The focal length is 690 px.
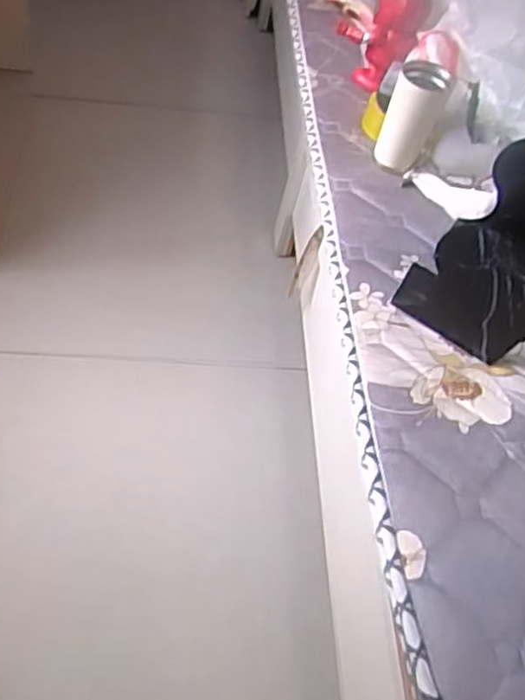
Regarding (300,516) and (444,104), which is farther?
(300,516)

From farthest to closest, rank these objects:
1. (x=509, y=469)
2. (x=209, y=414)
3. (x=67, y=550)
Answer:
(x=209, y=414), (x=67, y=550), (x=509, y=469)

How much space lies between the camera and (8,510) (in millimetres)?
1220

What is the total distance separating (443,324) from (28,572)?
0.790 m

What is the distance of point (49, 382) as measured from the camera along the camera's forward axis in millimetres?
1329

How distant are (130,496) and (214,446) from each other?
0.182 metres

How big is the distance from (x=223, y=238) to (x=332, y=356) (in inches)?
23.49

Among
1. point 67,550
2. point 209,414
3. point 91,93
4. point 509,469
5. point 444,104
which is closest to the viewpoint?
point 509,469

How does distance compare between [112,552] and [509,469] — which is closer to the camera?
[509,469]

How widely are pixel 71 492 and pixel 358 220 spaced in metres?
0.704

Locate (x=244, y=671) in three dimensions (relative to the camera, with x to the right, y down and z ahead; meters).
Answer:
(-0.032, 0.487, 1.105)

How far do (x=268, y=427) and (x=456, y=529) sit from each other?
22.76 inches

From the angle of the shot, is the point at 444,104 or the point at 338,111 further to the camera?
the point at 338,111

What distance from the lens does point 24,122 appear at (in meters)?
1.822

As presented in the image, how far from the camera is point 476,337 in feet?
3.167

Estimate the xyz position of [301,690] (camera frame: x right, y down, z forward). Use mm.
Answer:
(53, 499, 1080)

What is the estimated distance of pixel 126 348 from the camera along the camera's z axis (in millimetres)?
1411

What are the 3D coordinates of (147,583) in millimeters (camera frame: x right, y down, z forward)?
(-197, 391, 1186)

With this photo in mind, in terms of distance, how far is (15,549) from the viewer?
1.190 metres

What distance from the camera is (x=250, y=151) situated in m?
1.851

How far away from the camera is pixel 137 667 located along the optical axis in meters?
1.106

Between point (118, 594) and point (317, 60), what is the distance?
1115 millimetres

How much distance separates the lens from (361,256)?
1.053 meters
